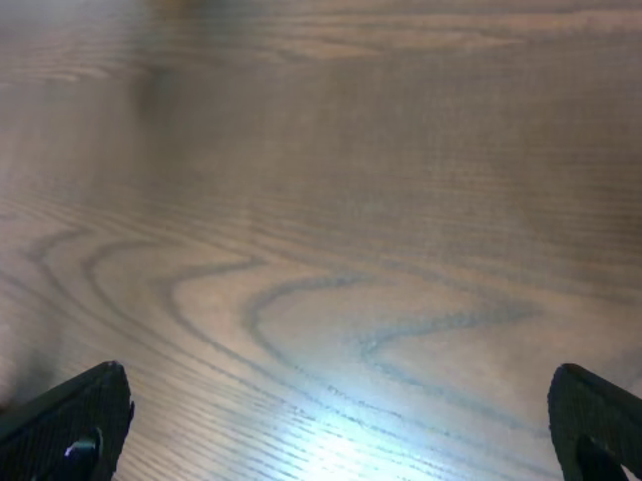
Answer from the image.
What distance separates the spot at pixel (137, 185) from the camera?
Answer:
17.0 inches
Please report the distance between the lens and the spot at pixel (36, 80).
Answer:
22.8 inches
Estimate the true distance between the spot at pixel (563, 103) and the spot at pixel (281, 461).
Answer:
11.6 inches
